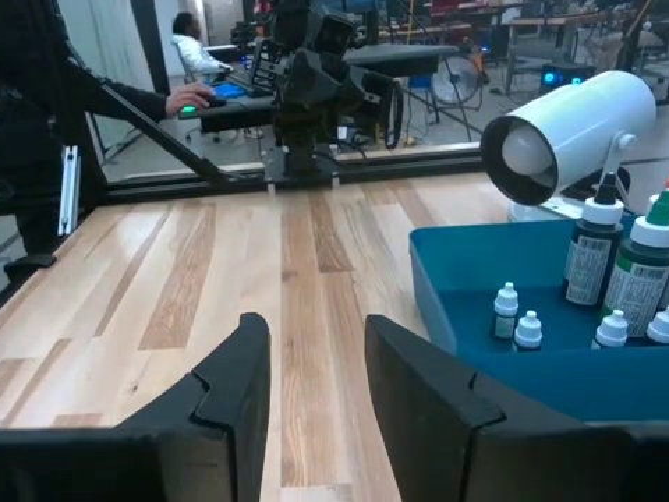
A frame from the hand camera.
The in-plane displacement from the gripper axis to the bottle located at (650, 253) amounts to 27 cm to the right and 6 cm down.
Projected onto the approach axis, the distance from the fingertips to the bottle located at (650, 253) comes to 21 cm.
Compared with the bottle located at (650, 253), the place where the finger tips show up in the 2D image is lower.
